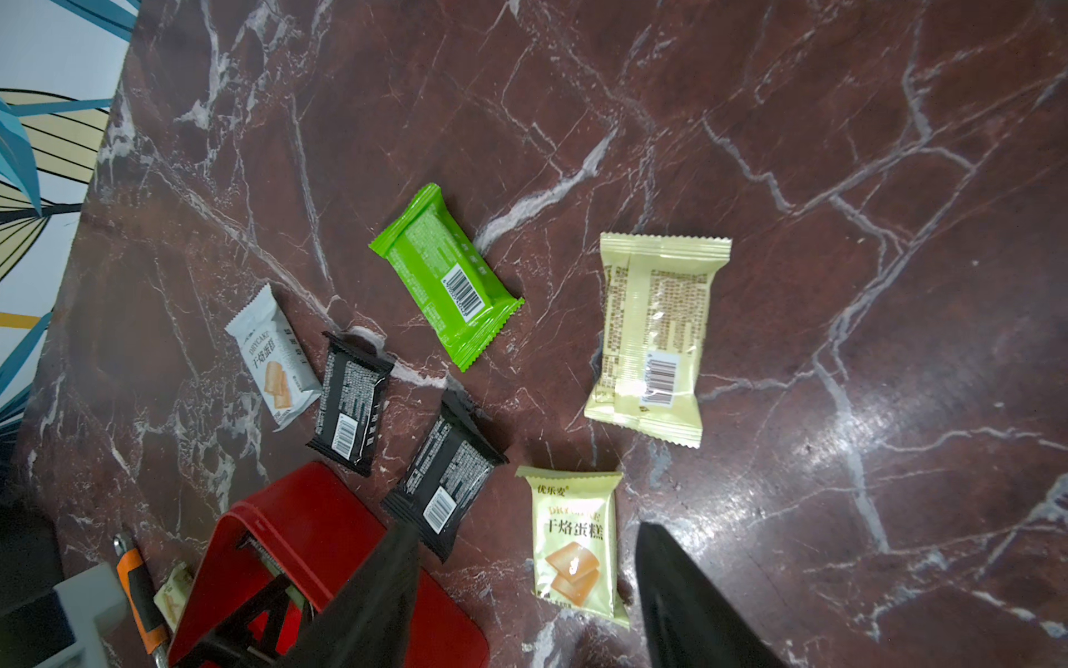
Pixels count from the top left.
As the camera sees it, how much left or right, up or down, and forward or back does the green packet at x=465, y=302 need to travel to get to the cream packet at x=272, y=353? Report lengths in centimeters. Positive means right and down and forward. (-14.3, 2.9, 5.9)
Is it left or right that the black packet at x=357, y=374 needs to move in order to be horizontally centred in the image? right
